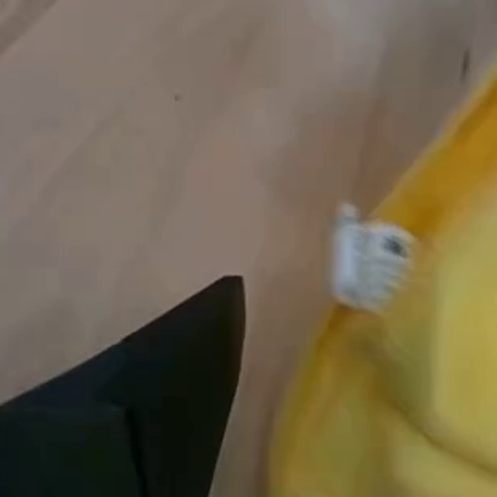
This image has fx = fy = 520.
A gripper closing on the white tag needs an opening of about two centimetres.
